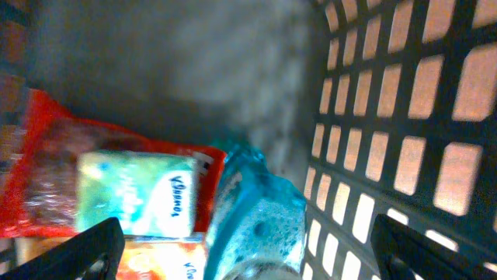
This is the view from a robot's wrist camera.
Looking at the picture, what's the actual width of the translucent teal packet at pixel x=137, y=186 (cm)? 5.2 centimetres.
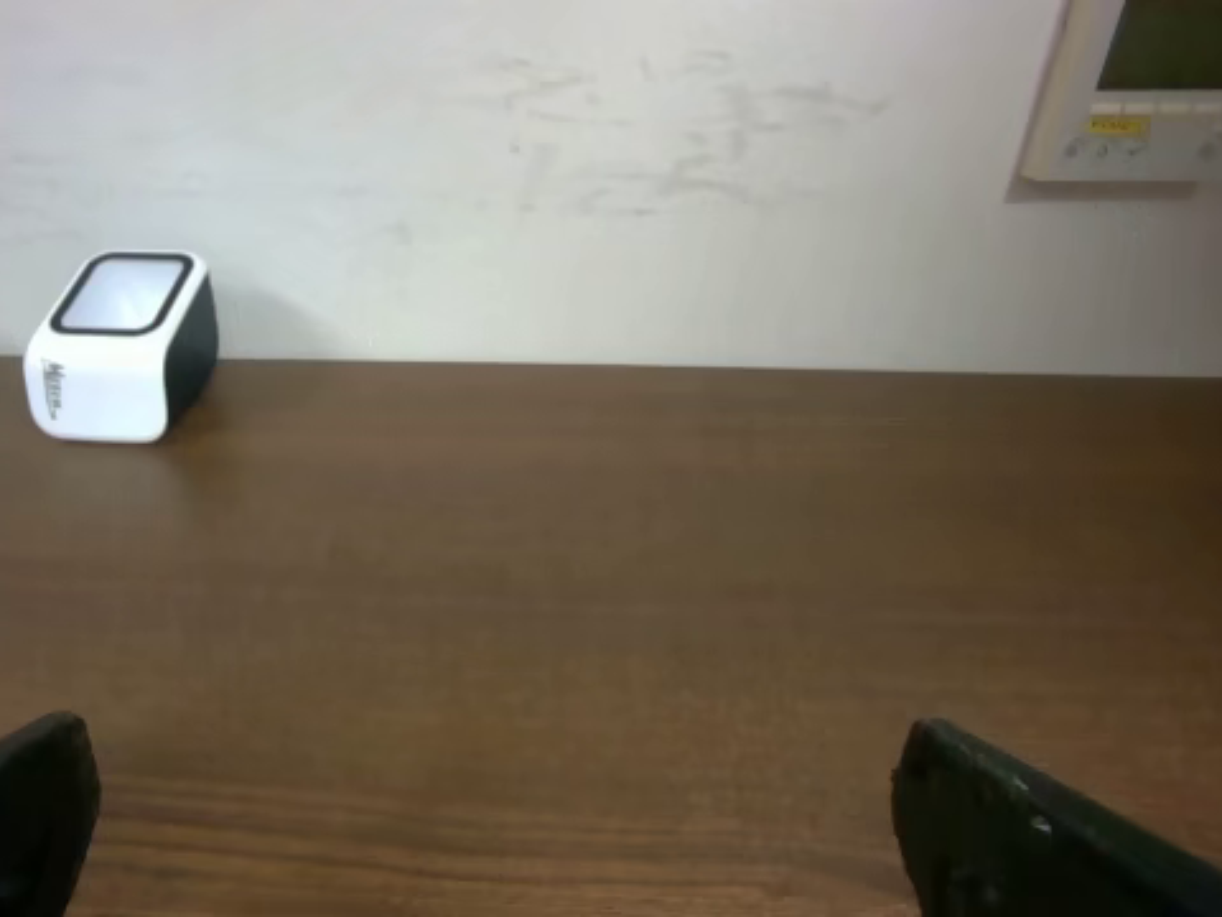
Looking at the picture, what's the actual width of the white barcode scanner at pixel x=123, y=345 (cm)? 12.1 centimetres.
